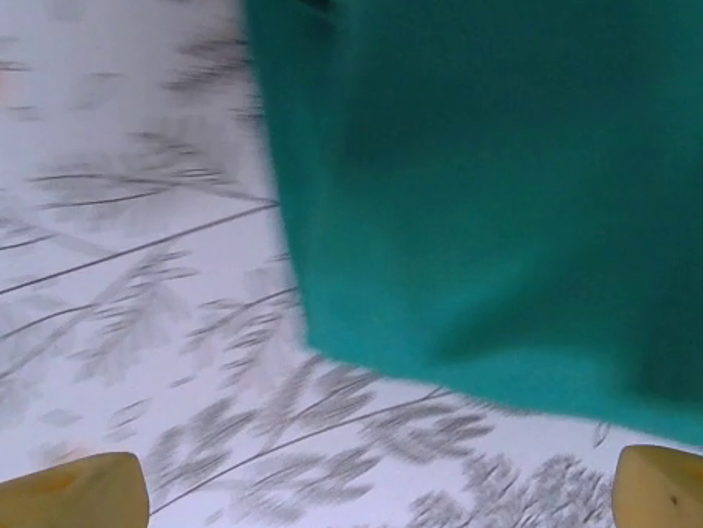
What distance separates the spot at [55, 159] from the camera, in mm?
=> The camera is 140 mm from the spot at [55, 159].
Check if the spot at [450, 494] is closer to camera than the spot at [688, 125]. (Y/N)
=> N
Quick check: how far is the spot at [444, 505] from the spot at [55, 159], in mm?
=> The distance is about 120 mm.
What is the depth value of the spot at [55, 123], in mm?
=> The camera is 139 mm from the spot at [55, 123].
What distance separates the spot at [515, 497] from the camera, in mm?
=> Approximately 138 mm.
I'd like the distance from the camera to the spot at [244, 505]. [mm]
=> The camera is 148 mm from the spot at [244, 505].
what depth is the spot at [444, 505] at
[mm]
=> Estimated at 141 mm.
